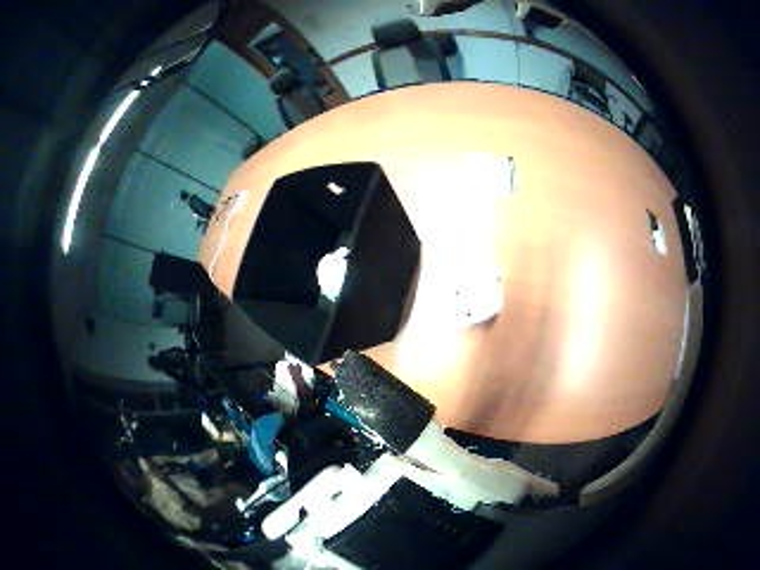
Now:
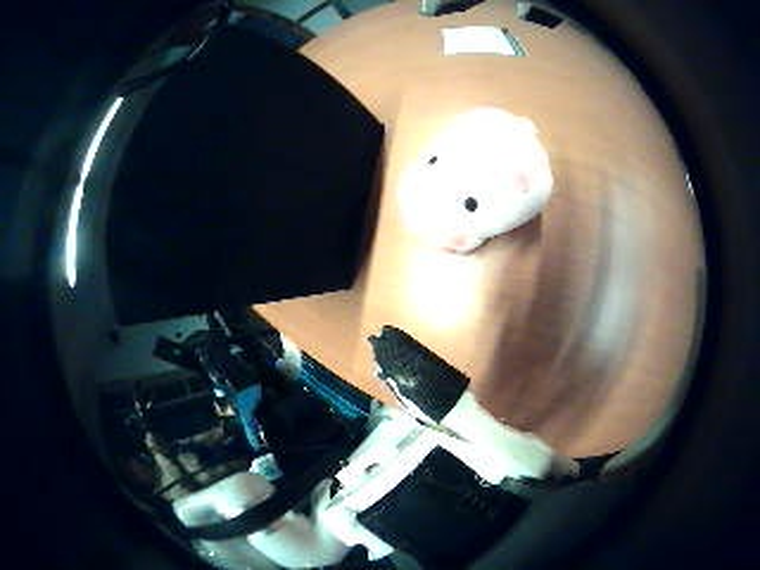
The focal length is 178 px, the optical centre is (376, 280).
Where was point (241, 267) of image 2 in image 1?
[369, 330]
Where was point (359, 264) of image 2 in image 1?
[399, 326]
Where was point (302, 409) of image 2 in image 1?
[320, 433]
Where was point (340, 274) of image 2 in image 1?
[392, 332]
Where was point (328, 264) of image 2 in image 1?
[390, 327]
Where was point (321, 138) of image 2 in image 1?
[402, 263]
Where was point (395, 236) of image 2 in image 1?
[423, 313]
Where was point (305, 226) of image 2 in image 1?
[389, 309]
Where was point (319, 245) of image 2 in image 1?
[390, 317]
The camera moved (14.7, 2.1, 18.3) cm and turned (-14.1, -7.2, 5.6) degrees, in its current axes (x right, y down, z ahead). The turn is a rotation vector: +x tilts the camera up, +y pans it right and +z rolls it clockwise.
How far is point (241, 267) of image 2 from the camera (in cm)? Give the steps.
Same point in image 1: (369, 330)
Lens distortion: too large to triangulate
Depth: about 12.9 cm
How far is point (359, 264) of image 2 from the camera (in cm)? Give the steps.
Same point in image 1: (399, 326)
Lens distortion: small
With the camera's turn undone = (399, 326) rotated by (14.1, 7.2, -5.6) degrees = (424, 278)
Shift in x = 424 - 359 = 65 px
Pixels from centre = 424 - 376 = 48 px
Depth = (focal length * move right - pixels from centre * move ahead) / shift = (178 * 14.7 - 48 * 18.3) / 65 = (2616.6 - 878.4) / 65 = 1738.2 / 65 = 26.7 cm
